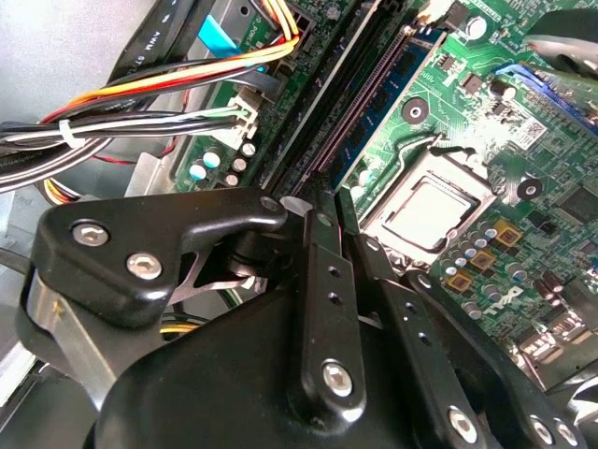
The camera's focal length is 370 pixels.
the surface at (110,291) observed depth (m) = 0.068
farther of the surface at (281,246) and the surface at (417,327) = surface at (281,246)
the surface at (380,296) z distance from camera (m) = 0.101
distance between the surface at (110,291) and the surface at (417,327) (m) = 0.068
